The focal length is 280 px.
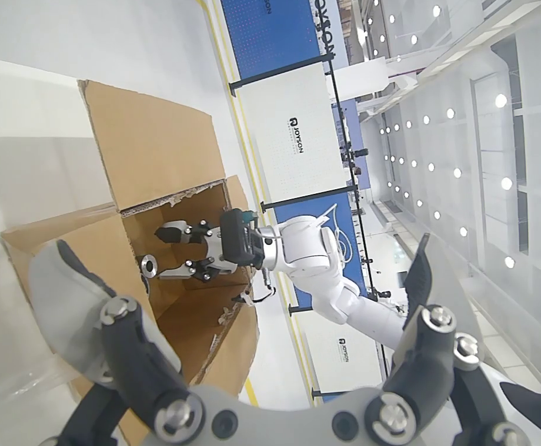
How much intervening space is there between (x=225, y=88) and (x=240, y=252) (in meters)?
3.085

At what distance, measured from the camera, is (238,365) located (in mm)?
472

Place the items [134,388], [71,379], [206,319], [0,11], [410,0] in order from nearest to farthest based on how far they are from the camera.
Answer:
[134,388] < [71,379] < [206,319] < [0,11] < [410,0]

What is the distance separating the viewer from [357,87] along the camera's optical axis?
556.9 centimetres

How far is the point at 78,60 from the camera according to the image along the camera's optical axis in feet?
4.110

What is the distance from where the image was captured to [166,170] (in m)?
0.349

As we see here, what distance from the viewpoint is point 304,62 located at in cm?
289.1

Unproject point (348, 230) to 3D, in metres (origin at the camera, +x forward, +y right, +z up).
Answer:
(3.259, 0.913, -0.090)

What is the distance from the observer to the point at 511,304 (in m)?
4.588

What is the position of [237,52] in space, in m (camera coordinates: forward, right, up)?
(3.010, -0.356, 1.829)

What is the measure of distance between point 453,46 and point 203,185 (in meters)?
6.036

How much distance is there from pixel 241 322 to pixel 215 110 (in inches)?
98.36

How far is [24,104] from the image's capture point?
0.360 m

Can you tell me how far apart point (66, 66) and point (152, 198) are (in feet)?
4.255

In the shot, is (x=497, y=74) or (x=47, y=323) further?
(x=497, y=74)

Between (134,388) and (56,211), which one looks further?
(56,211)

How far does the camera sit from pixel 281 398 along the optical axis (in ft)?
9.762

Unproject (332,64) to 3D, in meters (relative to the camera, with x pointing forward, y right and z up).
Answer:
(2.889, 0.646, 1.659)

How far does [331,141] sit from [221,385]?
2.945 meters

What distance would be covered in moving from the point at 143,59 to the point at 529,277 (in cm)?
605.8

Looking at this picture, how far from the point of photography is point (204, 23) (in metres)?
2.745

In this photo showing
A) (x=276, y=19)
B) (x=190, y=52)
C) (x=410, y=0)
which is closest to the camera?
(x=190, y=52)

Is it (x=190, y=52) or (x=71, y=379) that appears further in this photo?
(x=190, y=52)
